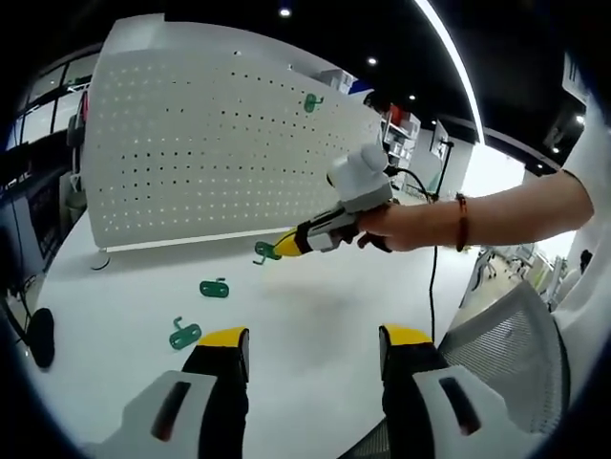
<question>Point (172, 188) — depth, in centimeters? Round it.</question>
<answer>Looks like 30 centimeters.</answer>
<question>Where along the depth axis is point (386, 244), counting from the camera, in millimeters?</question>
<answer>I'd estimate 270 millimeters.</answer>
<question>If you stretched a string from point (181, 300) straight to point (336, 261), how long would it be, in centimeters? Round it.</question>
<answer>About 31 centimeters.</answer>
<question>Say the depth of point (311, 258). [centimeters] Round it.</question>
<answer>Around 42 centimeters.</answer>
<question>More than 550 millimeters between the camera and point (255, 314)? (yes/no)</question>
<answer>no</answer>
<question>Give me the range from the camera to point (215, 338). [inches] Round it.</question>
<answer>It's 3 inches away.</answer>
